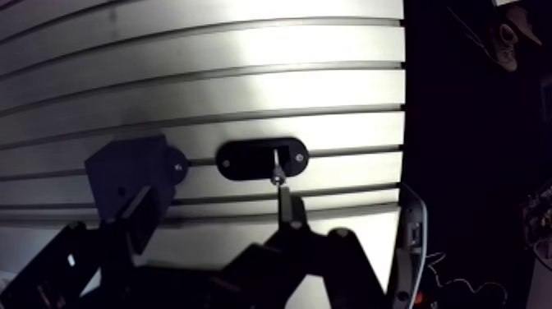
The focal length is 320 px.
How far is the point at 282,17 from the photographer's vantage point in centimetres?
30.9

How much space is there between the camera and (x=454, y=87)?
1.277 meters

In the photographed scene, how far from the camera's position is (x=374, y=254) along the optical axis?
0.399 meters

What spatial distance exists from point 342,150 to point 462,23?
4.259 ft

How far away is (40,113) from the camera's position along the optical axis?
0.331 meters

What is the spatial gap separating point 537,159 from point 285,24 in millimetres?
1921

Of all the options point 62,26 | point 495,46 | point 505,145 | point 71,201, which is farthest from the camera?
point 505,145

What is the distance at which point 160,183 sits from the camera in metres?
0.319

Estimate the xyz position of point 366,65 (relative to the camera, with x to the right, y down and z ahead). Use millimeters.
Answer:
(106, -111, 334)

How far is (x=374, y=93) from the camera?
0.339 m

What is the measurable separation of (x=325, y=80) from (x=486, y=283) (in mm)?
2193

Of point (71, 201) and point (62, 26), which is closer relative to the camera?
point (62, 26)

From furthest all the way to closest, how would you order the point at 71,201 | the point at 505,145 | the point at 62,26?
the point at 505,145 > the point at 71,201 > the point at 62,26

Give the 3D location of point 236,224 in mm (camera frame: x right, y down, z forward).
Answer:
(-45, 76, 382)

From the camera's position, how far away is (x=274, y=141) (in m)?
0.347

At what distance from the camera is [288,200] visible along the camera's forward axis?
15.1 centimetres

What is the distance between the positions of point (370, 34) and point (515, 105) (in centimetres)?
155.5

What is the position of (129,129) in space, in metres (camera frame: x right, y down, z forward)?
(-0.171, -0.040, 0.348)

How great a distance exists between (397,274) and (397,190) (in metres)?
0.135

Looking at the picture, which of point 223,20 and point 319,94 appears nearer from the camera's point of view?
point 223,20

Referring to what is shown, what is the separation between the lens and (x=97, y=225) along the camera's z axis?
384mm

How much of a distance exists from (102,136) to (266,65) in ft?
0.709

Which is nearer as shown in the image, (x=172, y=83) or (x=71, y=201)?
(x=172, y=83)
